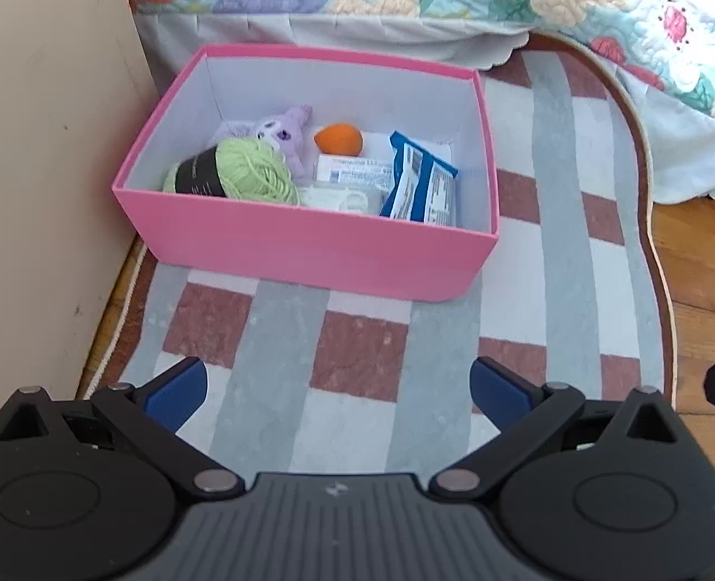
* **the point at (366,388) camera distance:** 323 mm
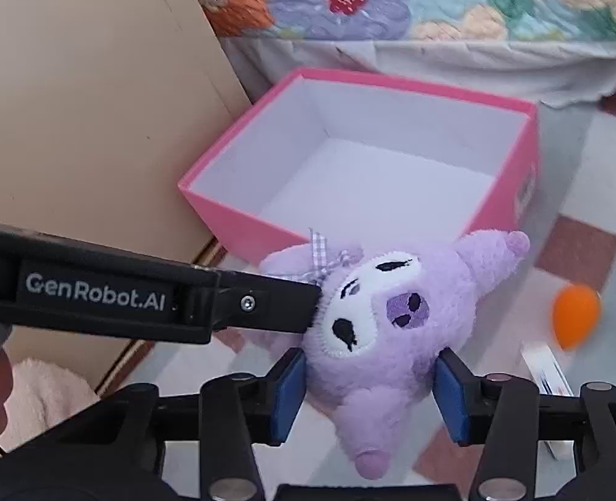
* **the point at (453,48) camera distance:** 435 mm
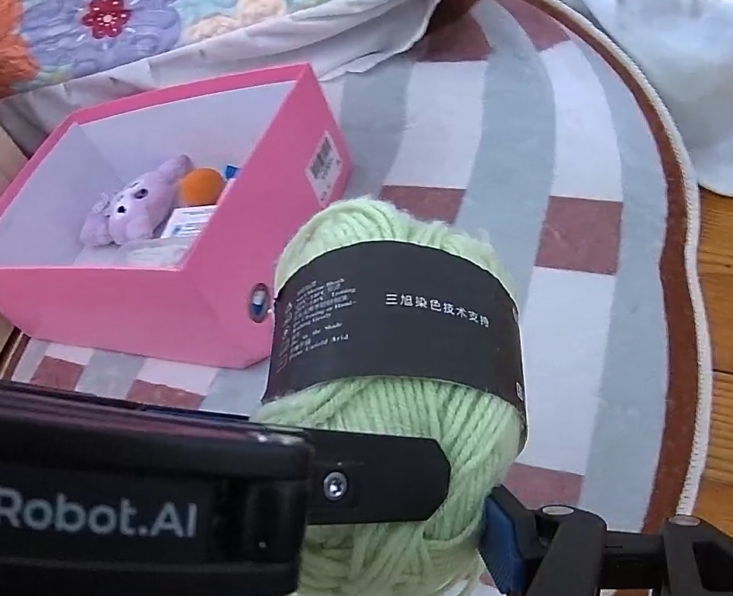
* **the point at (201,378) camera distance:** 393 mm
